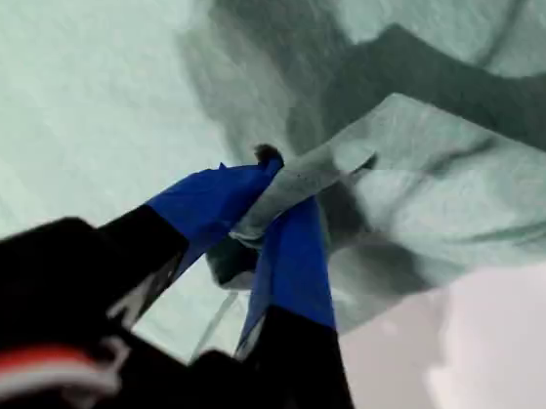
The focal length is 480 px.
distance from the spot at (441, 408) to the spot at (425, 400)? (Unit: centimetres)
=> approximately 0.8 cm
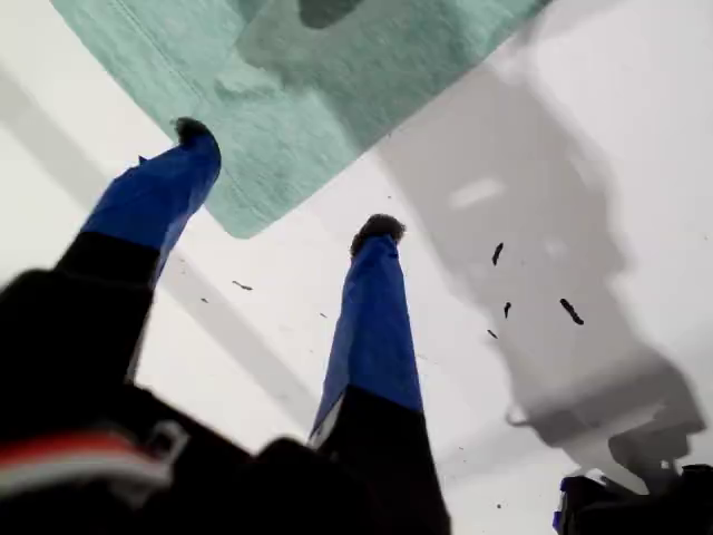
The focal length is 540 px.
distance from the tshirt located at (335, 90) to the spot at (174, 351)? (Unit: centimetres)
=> approximately 20.7 cm
